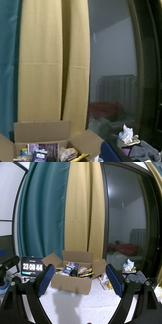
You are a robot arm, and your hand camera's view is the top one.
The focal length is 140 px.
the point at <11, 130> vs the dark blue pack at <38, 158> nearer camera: dark blue pack at <38, 158>
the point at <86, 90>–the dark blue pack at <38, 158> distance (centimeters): 35.6
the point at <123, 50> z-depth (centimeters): 130.7
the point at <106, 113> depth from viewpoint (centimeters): 110.6
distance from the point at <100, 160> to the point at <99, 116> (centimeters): 39.5
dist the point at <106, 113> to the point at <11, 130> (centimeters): 75.0
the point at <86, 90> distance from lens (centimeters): 65.3
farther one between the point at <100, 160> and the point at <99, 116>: point at <99, 116>
